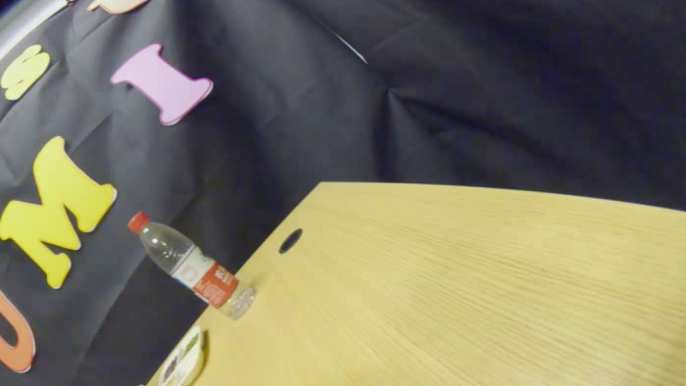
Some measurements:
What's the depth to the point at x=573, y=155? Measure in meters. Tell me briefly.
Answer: Measured from the camera, the point at x=573, y=155 is 0.530m away.
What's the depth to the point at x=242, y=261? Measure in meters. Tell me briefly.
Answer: Measured from the camera, the point at x=242, y=261 is 0.780m away.
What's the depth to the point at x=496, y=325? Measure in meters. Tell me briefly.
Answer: Measured from the camera, the point at x=496, y=325 is 0.149m away.
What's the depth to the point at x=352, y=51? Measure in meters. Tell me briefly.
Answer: Measured from the camera, the point at x=352, y=51 is 0.824m away.
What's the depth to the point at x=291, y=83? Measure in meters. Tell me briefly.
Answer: Measured from the camera, the point at x=291, y=83 is 0.812m away.
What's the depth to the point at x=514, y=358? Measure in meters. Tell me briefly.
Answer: Measured from the camera, the point at x=514, y=358 is 0.123m away.
